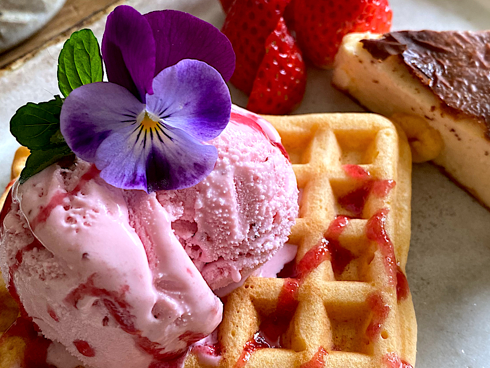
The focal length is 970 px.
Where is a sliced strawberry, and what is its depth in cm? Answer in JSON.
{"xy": [253, 22], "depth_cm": 28.1}
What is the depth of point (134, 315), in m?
0.209
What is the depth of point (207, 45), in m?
0.216
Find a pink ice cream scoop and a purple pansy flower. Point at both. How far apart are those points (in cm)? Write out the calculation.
Pink ice cream scoop: pixel (143, 256), depth ≈ 20.6 cm
Purple pansy flower: pixel (152, 101), depth ≈ 20.5 cm
Offset across the image ≈ 3.3 cm
Depth offset = 20.6 - 20.5 = 0.1 cm
Distance = √(offset across the image² + depth offset²) = √(3.3² + 0.1²) = 3.3 cm
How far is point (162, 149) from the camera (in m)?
0.205
